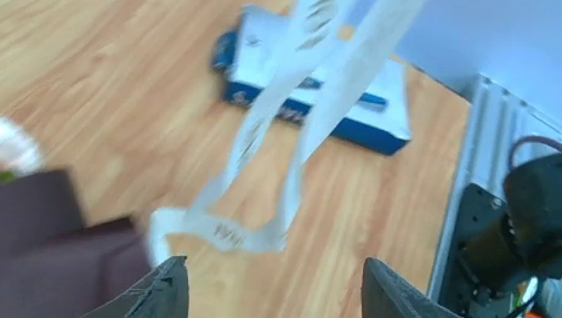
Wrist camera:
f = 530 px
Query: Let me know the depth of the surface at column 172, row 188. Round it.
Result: roughly 17 inches
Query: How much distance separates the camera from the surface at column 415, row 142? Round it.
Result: roughly 23 inches
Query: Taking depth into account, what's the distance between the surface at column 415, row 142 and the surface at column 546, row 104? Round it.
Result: roughly 9 inches
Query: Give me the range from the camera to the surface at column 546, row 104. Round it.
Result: roughly 28 inches
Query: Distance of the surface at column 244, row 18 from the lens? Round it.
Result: roughly 22 inches
